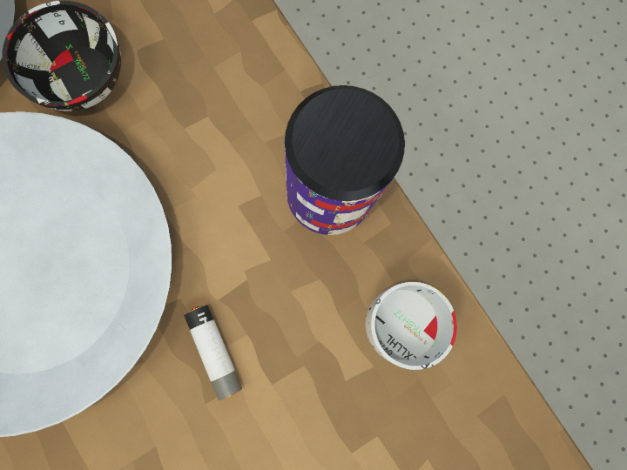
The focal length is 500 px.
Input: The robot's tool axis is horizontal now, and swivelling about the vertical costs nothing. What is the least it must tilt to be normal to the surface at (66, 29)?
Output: about 26 degrees
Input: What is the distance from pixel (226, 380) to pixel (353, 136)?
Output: about 19 centimeters
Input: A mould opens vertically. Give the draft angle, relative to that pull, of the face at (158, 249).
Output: about 53 degrees
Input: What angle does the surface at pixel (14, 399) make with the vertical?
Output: about 54 degrees
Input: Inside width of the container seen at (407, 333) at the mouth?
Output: about 5 centimeters
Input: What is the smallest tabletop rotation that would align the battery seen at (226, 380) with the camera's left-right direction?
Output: about 66 degrees
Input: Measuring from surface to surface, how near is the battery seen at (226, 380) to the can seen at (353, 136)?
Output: about 9 centimeters
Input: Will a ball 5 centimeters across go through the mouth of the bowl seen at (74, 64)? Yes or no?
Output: yes
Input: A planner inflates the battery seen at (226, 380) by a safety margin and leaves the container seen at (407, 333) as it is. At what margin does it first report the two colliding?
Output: about 10 centimeters
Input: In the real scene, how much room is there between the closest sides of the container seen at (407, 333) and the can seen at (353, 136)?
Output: about 5 centimeters
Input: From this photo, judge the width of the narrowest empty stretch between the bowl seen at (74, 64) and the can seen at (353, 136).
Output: about 14 centimeters
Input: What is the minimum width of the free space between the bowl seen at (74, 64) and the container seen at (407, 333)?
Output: about 25 centimeters
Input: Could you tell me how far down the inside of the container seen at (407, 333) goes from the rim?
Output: about 3 centimeters
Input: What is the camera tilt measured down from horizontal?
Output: about 80 degrees
